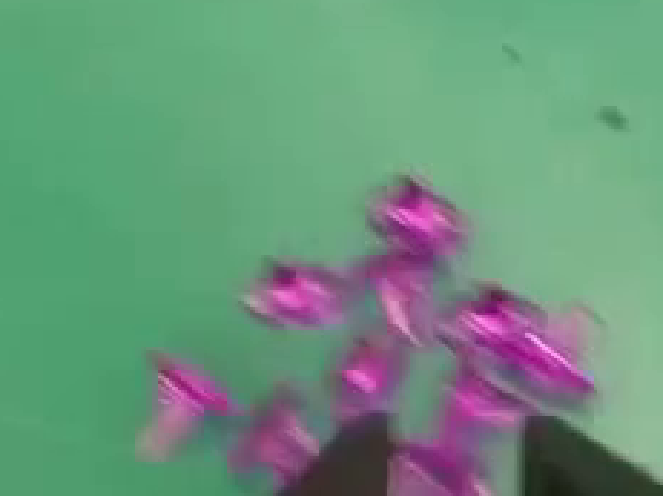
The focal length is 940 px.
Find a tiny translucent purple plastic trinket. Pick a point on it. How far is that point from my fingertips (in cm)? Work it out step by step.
Where the fingertips would meet: at (459, 454), depth ≈ 10.9 cm
Tiny translucent purple plastic trinket: at (187, 394), depth ≈ 20.9 cm
Ahead = object depth − fingertip depth = 20.9 − 10.9 = 10.0 cm
Right of the fingertips ≈ -5.1 cm
Down from the fingertips ≈ 0.3 cm
Total distance = √(ahead² + right² + down²) = √(10.0² + (-5.1)² + 0.3²) = 11.2 cm
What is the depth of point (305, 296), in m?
0.215
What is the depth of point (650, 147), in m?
0.222
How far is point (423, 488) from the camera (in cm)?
19.6
